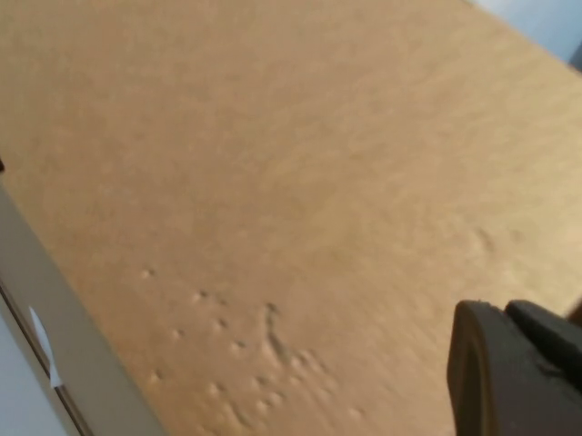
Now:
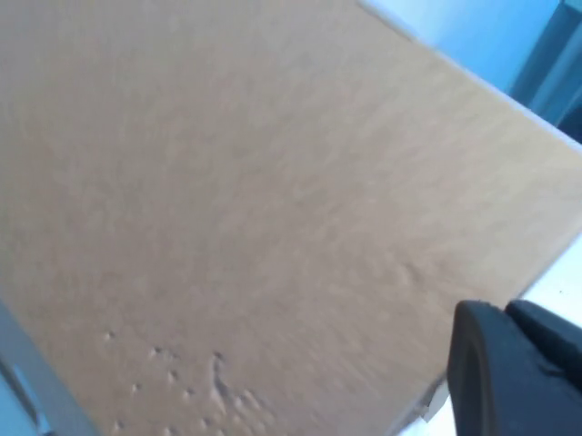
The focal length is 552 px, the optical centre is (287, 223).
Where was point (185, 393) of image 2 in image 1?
[233, 345]
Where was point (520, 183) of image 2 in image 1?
out of view
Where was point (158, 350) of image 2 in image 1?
[203, 294]
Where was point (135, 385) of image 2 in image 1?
[176, 331]
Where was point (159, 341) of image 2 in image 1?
[204, 284]
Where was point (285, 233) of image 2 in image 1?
[343, 185]
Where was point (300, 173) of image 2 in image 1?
[358, 124]
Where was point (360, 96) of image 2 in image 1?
[420, 55]
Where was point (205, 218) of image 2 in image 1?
[256, 160]
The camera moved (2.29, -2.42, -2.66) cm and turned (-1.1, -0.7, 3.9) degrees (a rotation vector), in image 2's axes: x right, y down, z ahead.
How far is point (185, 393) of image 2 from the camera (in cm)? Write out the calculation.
In image 1: (233, 345)
Lens distortion: small
With the camera's turn undone = (233, 345) rotated by (1.1, 0.7, -3.9) degrees = (248, 337)
Parallax in x = 248 − 185 = 63 px
Pixels from centre = 248 − 287 = -39 px
Depth = (focal length × move right − pixels from centre × move ahead) / parallax = (552 × 2.29 − (-39) × (-2.66)) / 63 = (1264.08 − 103.74) / 63 = 1160.34 / 63 = 18.4 cm
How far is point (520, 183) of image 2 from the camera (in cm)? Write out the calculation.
In image 1: out of view, so can't triangulate
Depth ≈ 27.3 cm
